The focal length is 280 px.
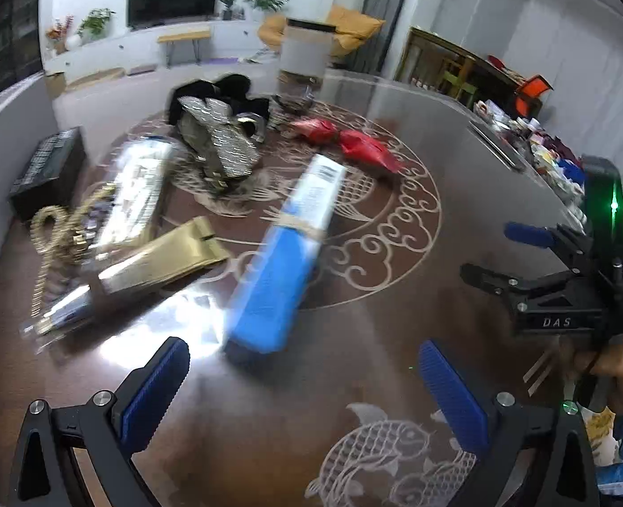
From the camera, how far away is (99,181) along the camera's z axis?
20.7 centimetres

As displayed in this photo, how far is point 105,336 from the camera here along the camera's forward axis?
0.432 ft

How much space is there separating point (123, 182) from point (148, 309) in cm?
11.9

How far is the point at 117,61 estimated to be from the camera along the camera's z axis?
158.1 centimetres

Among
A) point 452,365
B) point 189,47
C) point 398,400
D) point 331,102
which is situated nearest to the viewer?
point 452,365

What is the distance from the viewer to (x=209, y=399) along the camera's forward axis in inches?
5.09

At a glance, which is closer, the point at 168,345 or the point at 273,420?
the point at 168,345

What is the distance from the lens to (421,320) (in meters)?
0.189

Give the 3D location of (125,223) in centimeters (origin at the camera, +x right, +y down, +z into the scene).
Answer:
(-13.9, -2.4, 16.9)

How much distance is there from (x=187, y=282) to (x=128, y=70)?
9.181 feet

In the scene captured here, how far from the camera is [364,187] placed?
27.1cm

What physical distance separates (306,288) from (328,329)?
1.29 inches

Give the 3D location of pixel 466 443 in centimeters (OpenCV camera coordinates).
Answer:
(5.0, 5.9, 6.0)

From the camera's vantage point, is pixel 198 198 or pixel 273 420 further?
pixel 198 198

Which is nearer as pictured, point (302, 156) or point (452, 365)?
point (452, 365)

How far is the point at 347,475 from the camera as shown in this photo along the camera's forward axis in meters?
0.116

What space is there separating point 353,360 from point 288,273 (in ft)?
0.236

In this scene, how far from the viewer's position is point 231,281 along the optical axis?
0.178 metres

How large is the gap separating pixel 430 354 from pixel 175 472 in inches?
5.68

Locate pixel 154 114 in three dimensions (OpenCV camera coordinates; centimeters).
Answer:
(-21.7, -19.5, 29.8)

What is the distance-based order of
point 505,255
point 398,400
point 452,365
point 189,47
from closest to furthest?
1. point 452,365
2. point 398,400
3. point 505,255
4. point 189,47

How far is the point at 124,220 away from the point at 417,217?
0.266 meters

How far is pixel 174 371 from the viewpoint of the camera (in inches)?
3.59
